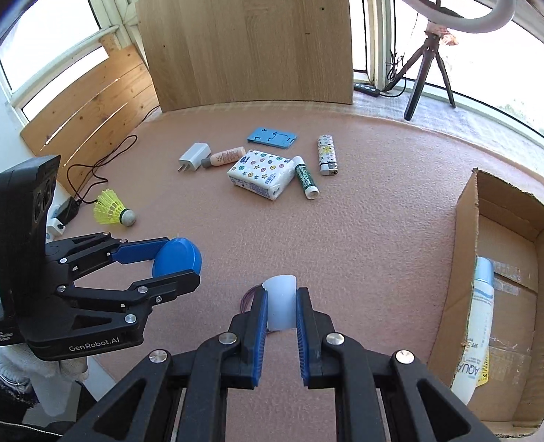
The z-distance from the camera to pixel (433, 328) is 15.7 centimeters.
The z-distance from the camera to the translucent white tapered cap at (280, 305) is 11.2 centimeters.
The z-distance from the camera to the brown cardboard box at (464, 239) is 16.5 centimeters.
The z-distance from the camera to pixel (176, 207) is 31.8 centimeters.
